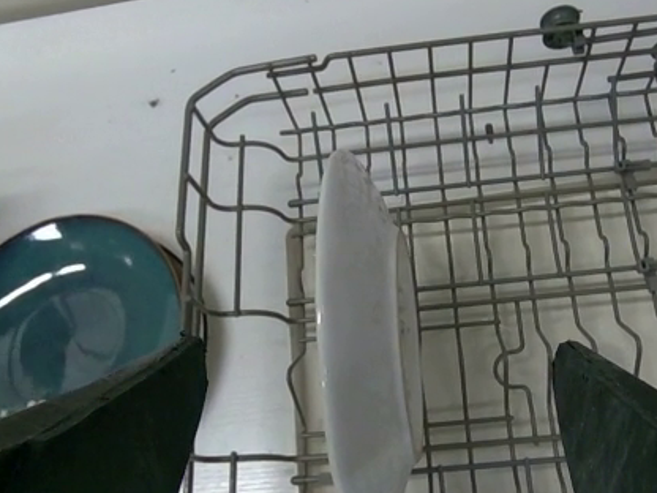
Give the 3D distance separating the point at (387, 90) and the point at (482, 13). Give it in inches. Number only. 5.4
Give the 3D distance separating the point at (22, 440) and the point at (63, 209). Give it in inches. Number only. 22.7
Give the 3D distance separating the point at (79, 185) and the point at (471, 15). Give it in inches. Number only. 16.5
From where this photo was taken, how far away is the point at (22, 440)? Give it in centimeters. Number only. 8.9
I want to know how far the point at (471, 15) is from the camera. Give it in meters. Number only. 0.616
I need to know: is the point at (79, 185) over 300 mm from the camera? Yes.
